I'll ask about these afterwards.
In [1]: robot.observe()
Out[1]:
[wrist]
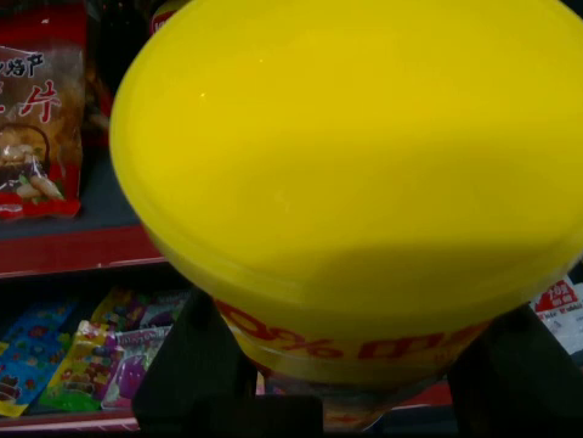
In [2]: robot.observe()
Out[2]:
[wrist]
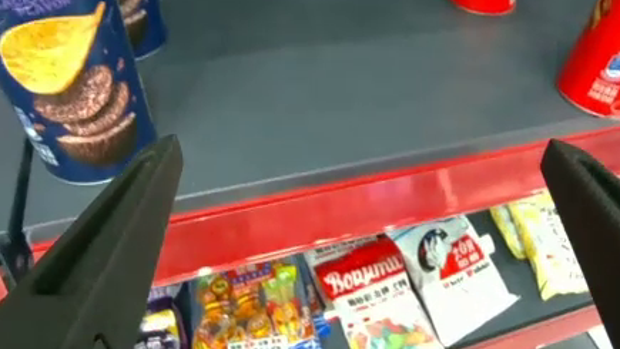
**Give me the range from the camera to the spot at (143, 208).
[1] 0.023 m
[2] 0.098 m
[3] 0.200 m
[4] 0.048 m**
[2] 0.098 m

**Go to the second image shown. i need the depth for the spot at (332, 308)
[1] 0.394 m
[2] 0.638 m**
[2] 0.638 m

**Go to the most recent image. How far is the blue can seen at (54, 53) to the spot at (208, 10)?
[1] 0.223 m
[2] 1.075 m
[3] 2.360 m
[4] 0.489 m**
[1] 0.223 m

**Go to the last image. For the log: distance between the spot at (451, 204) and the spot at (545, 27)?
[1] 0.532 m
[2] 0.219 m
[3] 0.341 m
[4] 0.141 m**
[2] 0.219 m

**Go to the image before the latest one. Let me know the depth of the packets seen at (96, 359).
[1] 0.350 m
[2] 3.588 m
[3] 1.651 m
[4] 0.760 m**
[4] 0.760 m

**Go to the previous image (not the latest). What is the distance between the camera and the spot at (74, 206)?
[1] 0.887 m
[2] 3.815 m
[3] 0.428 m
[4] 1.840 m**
[3] 0.428 m

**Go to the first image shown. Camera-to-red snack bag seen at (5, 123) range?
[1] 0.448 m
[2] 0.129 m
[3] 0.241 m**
[1] 0.448 m

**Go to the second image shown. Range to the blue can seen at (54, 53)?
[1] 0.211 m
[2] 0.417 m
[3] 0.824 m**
[1] 0.211 m

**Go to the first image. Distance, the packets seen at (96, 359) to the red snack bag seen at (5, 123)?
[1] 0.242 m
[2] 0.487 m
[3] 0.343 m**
[2] 0.487 m

